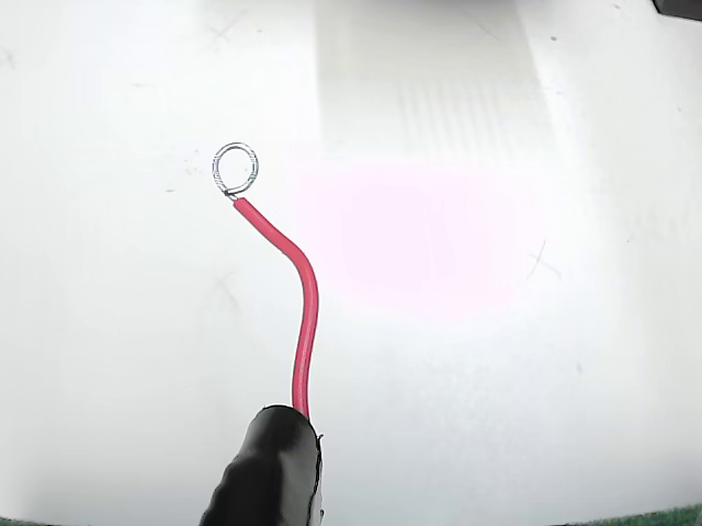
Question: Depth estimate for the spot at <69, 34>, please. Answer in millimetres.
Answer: Approximately 308 millimetres

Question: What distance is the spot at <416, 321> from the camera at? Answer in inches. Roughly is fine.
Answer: Approximately 10 inches

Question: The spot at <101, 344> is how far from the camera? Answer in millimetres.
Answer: Approximately 246 millimetres

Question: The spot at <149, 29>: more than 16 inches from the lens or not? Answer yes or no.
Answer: No

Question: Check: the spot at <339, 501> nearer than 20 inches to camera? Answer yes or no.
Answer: Yes

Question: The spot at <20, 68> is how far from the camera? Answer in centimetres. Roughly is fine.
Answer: Approximately 30 centimetres

